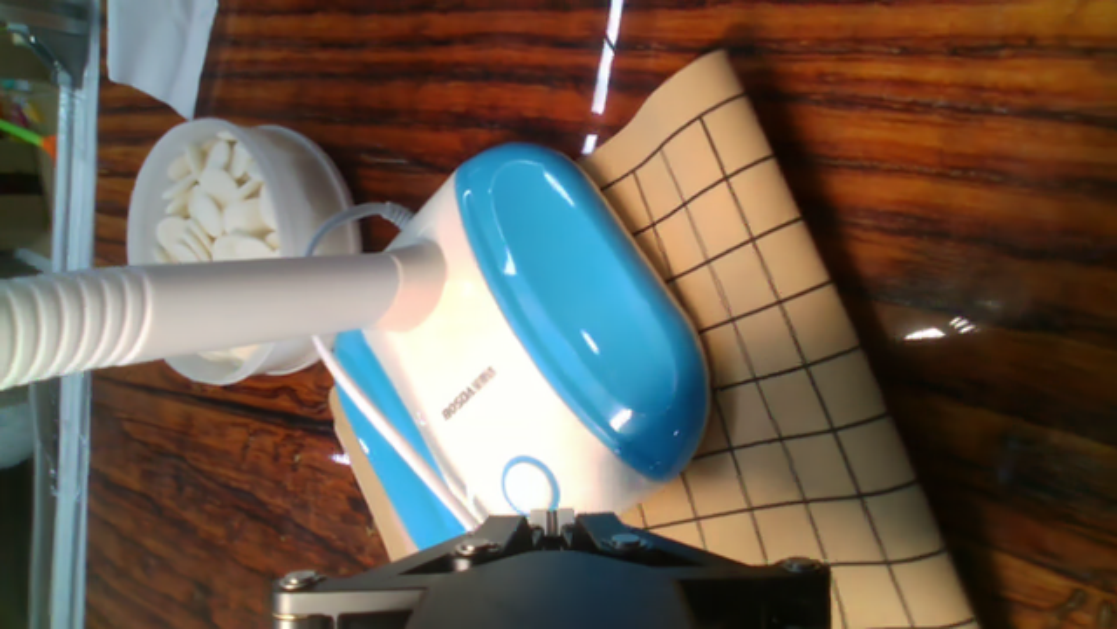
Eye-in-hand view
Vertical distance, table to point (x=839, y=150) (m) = 0.000
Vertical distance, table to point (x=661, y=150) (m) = 0.021
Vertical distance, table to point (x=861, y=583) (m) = 0.016
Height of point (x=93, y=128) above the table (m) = 0.000
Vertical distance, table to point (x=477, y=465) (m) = 0.038
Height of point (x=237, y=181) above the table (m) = 0.042
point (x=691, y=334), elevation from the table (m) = 0.017
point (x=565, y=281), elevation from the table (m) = 0.031
